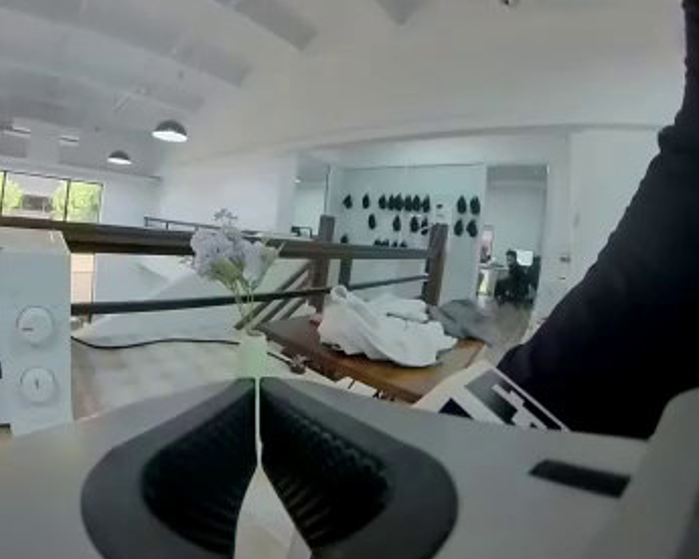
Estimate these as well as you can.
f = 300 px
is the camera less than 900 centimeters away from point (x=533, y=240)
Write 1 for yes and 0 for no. 1
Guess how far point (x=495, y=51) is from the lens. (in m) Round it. 2.43 meters
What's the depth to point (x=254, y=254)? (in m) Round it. 0.45 meters
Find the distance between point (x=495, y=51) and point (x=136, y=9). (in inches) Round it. 154 inches
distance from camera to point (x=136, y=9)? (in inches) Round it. 83 inches
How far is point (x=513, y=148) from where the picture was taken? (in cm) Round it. 374 centimeters
